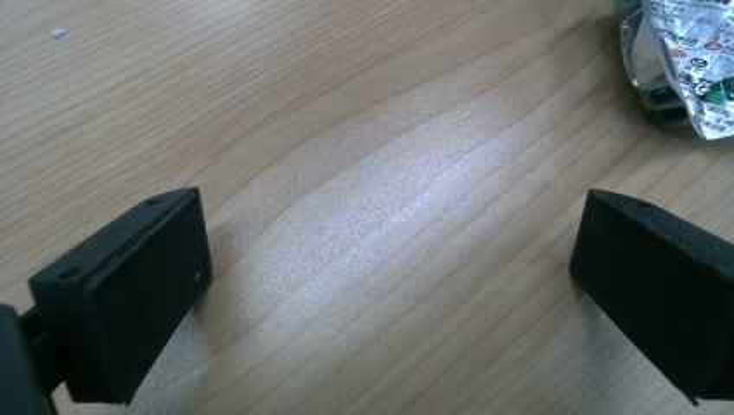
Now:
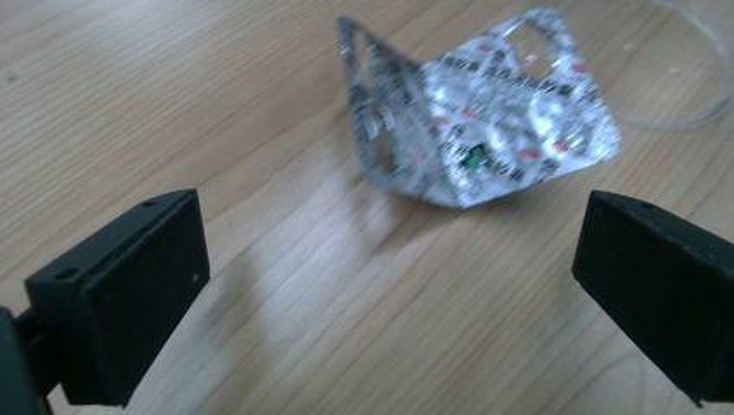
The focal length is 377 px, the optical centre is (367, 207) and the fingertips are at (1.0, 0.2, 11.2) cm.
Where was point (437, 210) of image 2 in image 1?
[668, 140]
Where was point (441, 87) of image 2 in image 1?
[678, 19]
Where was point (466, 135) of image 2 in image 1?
[709, 68]
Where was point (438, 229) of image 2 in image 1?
[672, 159]
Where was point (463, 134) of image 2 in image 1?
[705, 66]
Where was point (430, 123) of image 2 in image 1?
[665, 52]
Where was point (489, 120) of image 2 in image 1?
out of view
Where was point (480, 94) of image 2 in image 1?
[732, 25]
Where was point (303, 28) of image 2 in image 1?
out of view
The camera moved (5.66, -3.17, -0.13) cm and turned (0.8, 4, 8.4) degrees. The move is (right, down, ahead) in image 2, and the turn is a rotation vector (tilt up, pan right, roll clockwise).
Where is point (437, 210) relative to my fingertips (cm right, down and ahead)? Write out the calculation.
Same point in image 1: (668, 140)
Lens distortion: small
Corrected for the turn = (668, 140) rotated by (-0.8, -4, -8.4) degrees = (615, 109)
Parallax in x = 615 - 437 = 178 px
Pixels from centre = 615 - 367 = 248 px
Depth = (focal length * move right - pixels from centre * move ahead) / parallax = (377 * 5.66 - 248 * (-0.13)) / 178 = (2133.82 - (-32.24)) / 178 = 2166.06 / 178 = 12.2 cm
Right of the camera = (x - centre x) * depth / focal length = (437 - 367) * 12.2 / 377 = 2.3 cm
Down from the camera = (y - centre y) * depth / focal length = (210 - 207) * 12.2 / 377 = 0.1 cm
From the fingertips = (right, down, depth) - fingertips = (2.3, 0.1, 12.2) - (1.0, 0.2, 11.2) = (1.3, -0.1, 1.0) cm
Between the fingers? maybe
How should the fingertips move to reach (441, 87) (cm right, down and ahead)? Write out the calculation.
Same point in image 1: (678, 19)
Lens distortion: small
Corrected for the turn = (678, 19) rotated by (-0.8, -4, -8.4) degrees = (606, -4)
Parallax in x = 606 - 441 = 165 px
Pixels from centre = 606 - 367 = 239 px
Depth = (focal length * move right - pixels from centre * move ahead) / parallax = (377 * 5.66 - 239 * (-0.13)) / 165 = (2133.82 - (-31.07)) / 165 = 2164.89 / 165 = 13.1 cm
Right of the camera = (x - centre x) * depth / focal length = (441 - 367) * 13.1 / 377 = 2.6 cm
Down from the camera = (y - centre y) * depth / focal length = (87 - 207) * 13.1 / 377 = -4.2 cm
From the fingertips = (right, down, depth) - fingertips = (2.6, -4.2, 13.1) - (1.0, 0.2, 11.2) = (1.6, -4.4, 1.9) cm
Between the fingers? no
